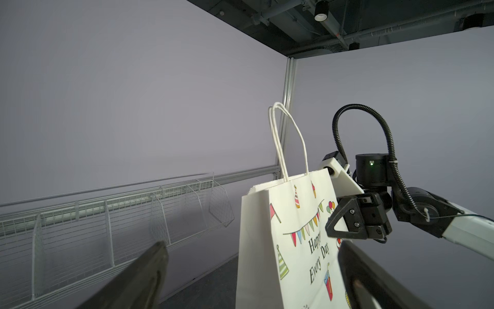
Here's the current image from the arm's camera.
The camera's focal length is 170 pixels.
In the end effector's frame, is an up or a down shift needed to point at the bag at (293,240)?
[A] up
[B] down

B

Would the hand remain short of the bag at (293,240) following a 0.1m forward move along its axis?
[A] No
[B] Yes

A

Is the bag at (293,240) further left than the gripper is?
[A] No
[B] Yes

A

